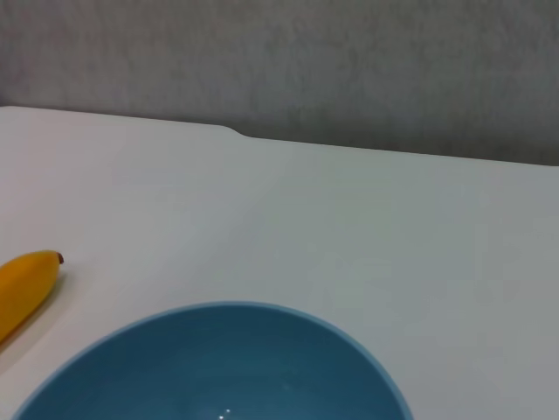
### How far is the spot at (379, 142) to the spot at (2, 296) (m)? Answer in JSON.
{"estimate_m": 0.38}

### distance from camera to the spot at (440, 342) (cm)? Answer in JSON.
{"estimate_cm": 31}

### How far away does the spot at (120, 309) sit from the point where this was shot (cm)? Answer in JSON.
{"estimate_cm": 36}

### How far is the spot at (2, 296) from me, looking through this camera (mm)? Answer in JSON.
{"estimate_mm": 336}

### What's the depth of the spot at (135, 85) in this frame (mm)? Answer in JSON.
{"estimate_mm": 695}

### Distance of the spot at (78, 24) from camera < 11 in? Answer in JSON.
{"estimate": false}

